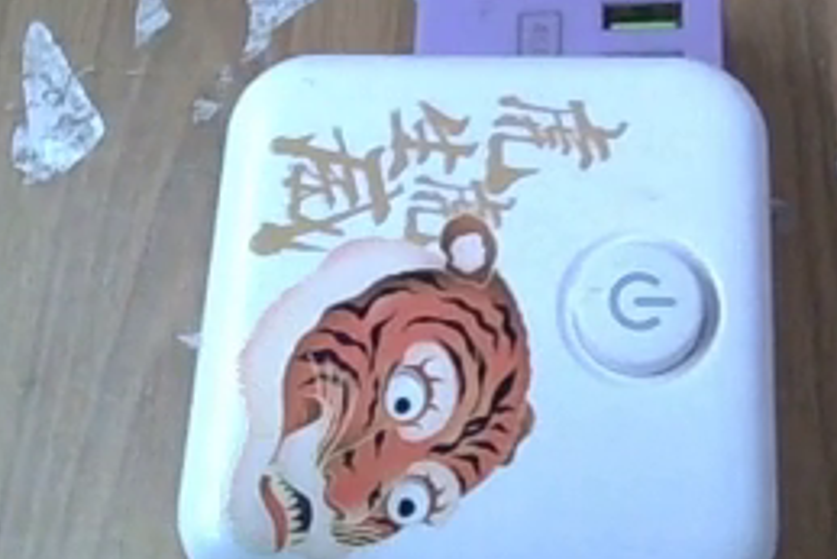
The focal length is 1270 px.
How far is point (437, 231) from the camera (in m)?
0.125
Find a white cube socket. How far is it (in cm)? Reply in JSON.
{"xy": [483, 392], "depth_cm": 11.9}
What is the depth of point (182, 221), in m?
0.230
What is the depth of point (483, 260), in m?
0.124
